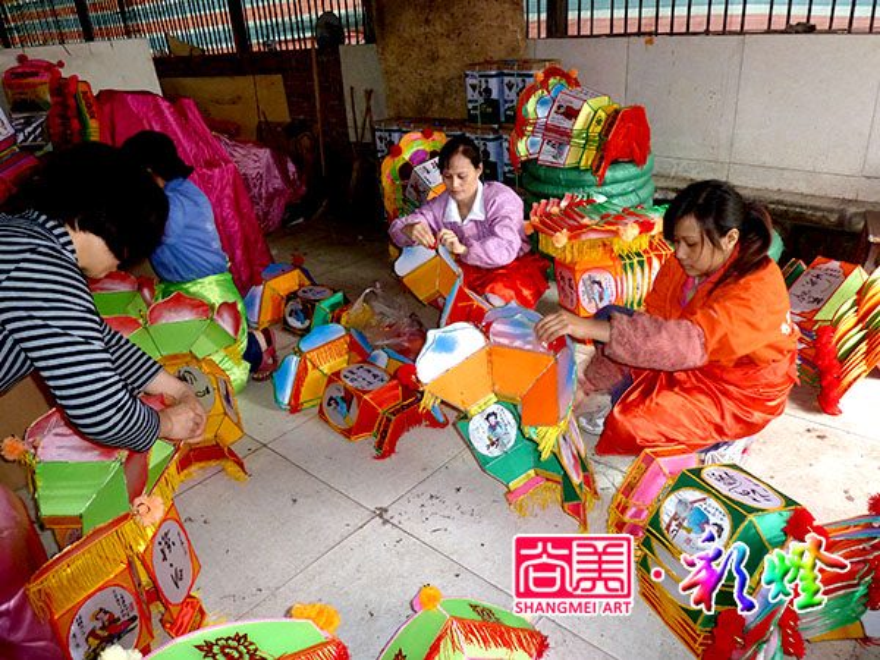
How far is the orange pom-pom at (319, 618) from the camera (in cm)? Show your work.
Endpoints: (290, 607), (338, 626)
True span ≈ 8.8 cm
Apparent span = √((338 - 290)² + (626 - 607)²) = 52 px
Focal length ≈ 640 px
Depth = focal length × true span / apparent span = 640 × 8.8 / 52 = 108.3 cm
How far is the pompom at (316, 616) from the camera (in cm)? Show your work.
Endpoints: (291, 606), (339, 626)
True span ≈ 8.8 cm
Apparent span = √((339 - 291)² + (626 - 606)²) = 52 px
Depth = focal length × true span / apparent span = 640 × 8.8 / 52 = 108.3 cm
